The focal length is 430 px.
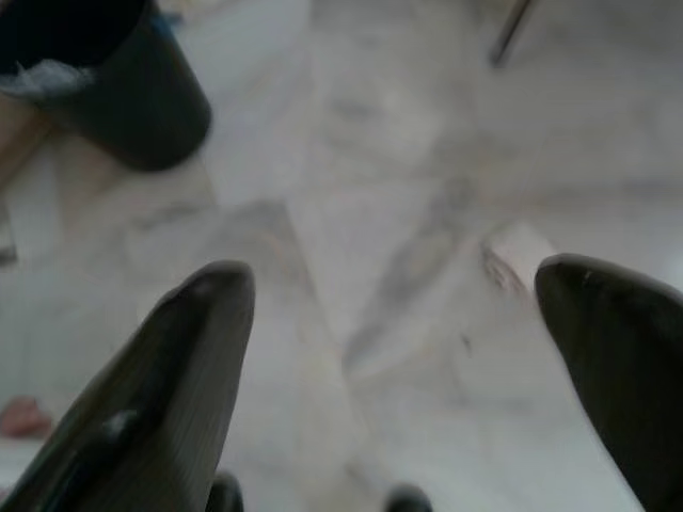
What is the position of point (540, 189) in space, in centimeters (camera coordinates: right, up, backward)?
(36.7, 11.3, -79.1)

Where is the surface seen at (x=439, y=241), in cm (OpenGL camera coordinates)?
(17.0, 1.6, -74.3)

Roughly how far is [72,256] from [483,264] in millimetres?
783

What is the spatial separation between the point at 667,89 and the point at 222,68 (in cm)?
89.6

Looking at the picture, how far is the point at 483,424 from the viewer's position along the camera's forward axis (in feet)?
2.03

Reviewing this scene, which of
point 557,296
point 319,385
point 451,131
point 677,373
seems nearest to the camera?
point 677,373

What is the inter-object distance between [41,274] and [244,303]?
96.3 centimetres

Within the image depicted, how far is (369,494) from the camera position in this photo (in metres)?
0.61

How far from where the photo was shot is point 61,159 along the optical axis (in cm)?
94.2

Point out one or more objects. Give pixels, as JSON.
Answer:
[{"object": "bin", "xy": [117, 90]}]

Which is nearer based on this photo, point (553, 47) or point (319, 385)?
point (319, 385)

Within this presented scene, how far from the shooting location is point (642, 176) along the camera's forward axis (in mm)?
803

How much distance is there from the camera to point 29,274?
0.87m

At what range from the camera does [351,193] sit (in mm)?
803

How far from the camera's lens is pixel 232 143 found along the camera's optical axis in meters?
0.88

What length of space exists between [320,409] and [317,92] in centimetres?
60.6

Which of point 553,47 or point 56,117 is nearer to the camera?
point 56,117

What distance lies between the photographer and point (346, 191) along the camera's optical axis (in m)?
0.81
